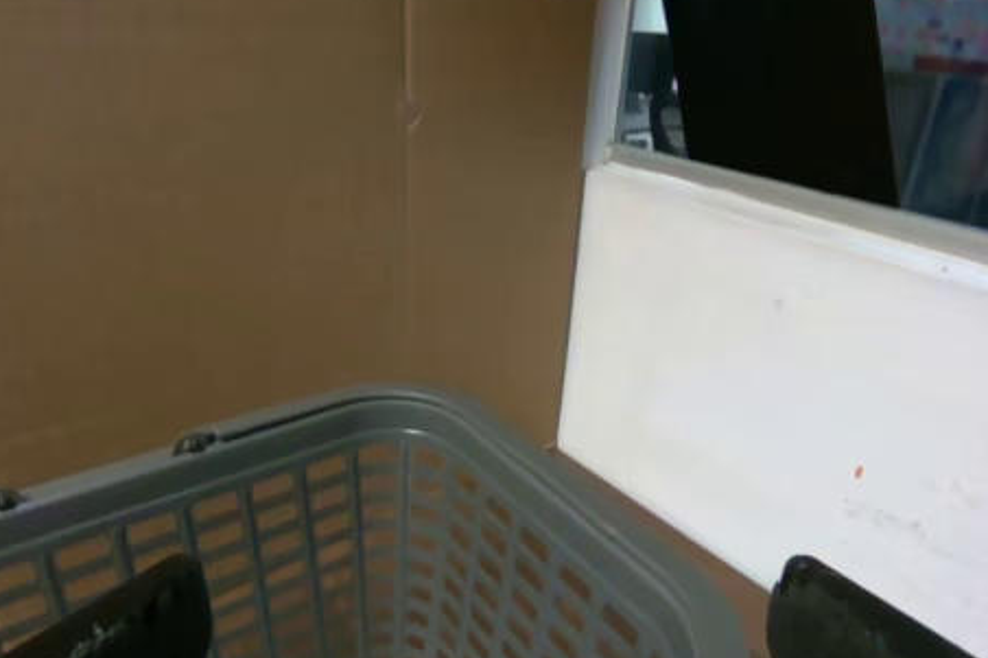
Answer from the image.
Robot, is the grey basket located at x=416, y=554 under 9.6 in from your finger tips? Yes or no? no
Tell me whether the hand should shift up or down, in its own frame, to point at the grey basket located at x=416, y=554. down
